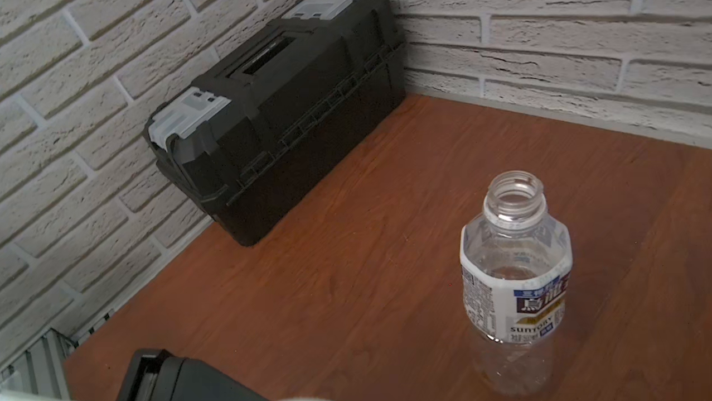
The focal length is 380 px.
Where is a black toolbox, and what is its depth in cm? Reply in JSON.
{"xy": [265, 122], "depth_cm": 50.1}
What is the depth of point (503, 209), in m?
0.210
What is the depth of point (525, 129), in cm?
53.7
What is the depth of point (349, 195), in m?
0.570
